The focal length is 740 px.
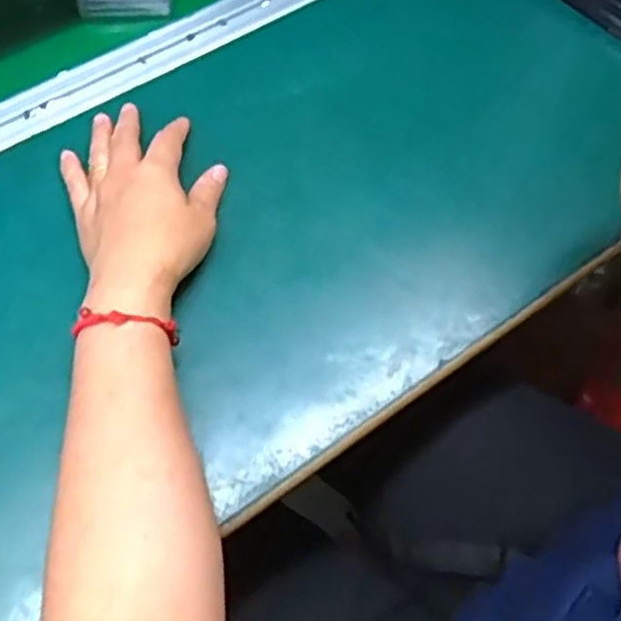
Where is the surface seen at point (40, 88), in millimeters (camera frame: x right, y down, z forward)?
(-205, -168, 530)

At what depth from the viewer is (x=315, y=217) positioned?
19.93 inches

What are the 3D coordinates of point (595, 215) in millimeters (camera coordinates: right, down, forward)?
(196, -69, 520)

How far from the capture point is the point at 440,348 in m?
0.47

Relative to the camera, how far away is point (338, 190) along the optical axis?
1.676 feet

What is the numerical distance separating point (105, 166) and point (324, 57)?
0.20 meters

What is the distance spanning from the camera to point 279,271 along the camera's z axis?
1.618ft

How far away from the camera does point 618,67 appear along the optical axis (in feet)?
1.89

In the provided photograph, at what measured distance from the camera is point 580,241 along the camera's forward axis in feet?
1.68

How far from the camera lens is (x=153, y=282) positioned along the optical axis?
0.41 meters

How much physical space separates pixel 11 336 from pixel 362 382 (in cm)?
21.5

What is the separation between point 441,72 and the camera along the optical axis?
1.827 ft

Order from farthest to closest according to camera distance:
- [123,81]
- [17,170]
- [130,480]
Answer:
1. [123,81]
2. [17,170]
3. [130,480]

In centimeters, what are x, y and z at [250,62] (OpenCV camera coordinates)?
(-4.6, -19.0, 53.9)

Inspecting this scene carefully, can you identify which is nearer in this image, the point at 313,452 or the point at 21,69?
the point at 313,452

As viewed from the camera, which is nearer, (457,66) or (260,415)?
(260,415)

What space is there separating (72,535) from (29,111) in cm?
31.2

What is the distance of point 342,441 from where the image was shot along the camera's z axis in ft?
1.49

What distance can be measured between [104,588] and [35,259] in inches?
8.28

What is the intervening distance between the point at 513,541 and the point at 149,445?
0.26 meters

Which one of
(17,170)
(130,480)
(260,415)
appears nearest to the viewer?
(130,480)

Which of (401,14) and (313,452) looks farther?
(401,14)

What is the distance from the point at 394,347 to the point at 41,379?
0.21 m
